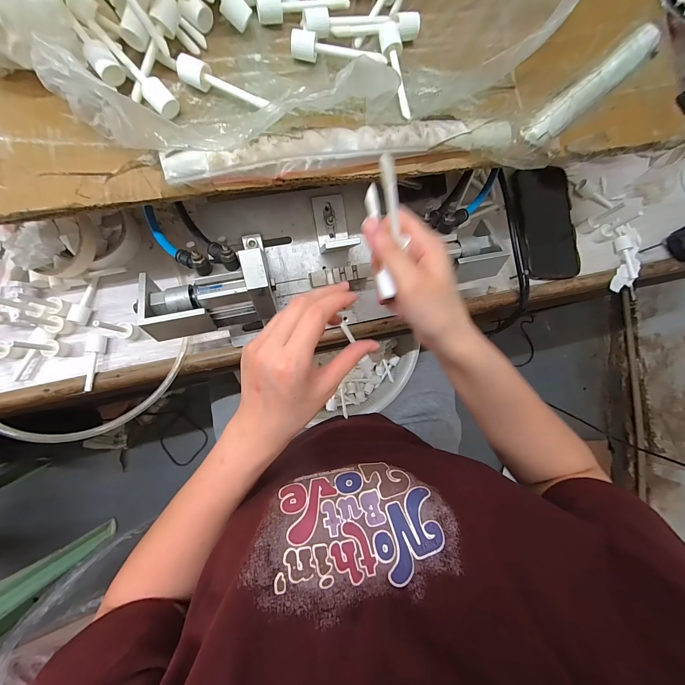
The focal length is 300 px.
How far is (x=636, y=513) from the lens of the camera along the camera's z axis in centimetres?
22.7

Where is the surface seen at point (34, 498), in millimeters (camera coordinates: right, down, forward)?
(-997, 503, 957)

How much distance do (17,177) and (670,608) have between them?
512 millimetres

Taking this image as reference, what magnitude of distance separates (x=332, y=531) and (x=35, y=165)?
36.9 centimetres

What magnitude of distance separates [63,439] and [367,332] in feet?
1.164

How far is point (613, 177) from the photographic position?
0.469 metres

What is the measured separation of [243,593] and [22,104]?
400mm

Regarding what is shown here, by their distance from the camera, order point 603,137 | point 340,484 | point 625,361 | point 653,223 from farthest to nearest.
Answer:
point 625,361 → point 653,223 → point 603,137 → point 340,484

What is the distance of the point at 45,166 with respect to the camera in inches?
9.43

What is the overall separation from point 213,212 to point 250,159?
115 mm

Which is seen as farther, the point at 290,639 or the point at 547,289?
the point at 547,289

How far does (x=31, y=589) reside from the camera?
70.2 cm

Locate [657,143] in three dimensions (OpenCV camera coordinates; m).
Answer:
(0.313, -0.198, 0.294)

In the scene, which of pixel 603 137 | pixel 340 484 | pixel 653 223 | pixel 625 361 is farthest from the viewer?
pixel 625 361

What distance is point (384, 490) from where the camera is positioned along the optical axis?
22.7 cm

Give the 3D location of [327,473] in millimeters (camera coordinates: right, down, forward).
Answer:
(-12, 110, 248)

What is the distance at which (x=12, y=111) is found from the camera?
24.1cm

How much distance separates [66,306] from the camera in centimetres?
34.0

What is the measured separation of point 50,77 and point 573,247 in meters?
0.586

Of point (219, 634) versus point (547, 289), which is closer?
point (219, 634)

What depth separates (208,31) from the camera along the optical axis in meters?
0.256

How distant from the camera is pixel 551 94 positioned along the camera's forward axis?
28.3cm

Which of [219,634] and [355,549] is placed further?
[355,549]
